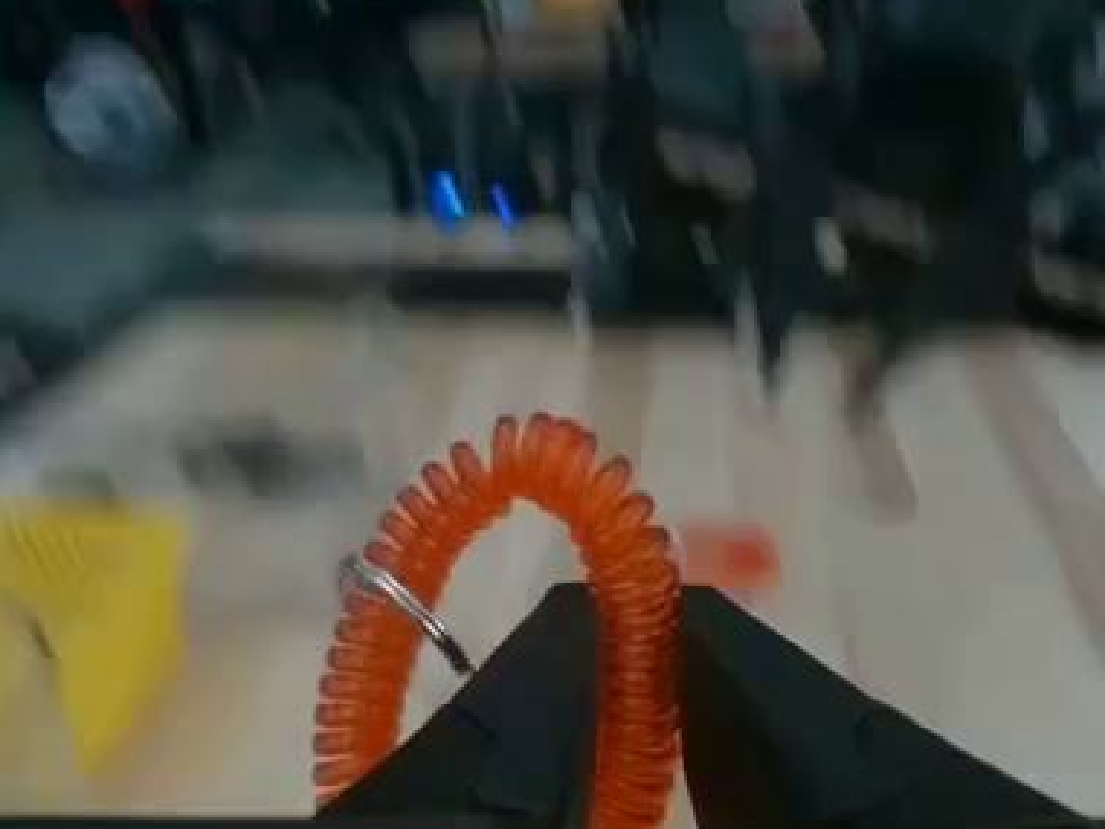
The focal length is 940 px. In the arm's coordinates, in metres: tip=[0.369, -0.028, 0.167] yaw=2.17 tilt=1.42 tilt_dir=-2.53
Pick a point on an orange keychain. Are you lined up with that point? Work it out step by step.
Orange keychain: at (633, 621)
Going straight down, the gripper lands at: (641, 632)
Gap right in the image ≈ -0.001 m
Gap up in the image ≈ -0.005 m
Image right, in the arm's axes = (cos(yaw), sin(yaw)) = (cos(2.17), sin(2.17)) = (-0.564, 0.826)
Image up, in the arm's axes = (-sin(yaw), cos(yaw)) = (-0.826, -0.564)
Move = gap right * image right + gap up * image up = -0.001 * (-0.564, 0.826) + (-0.005) * (-0.826, -0.564) = (0.005, 0.002) m
Goal = tip + move = (0.369, -0.028) + (0.005, 0.002) = (0.374, -0.026) m
Distance to move = sqrt(0.005^2 + 0.002^2) = 0.005 m
Lined up (within 0.02 m)? 0.005 < 0.02, so yes
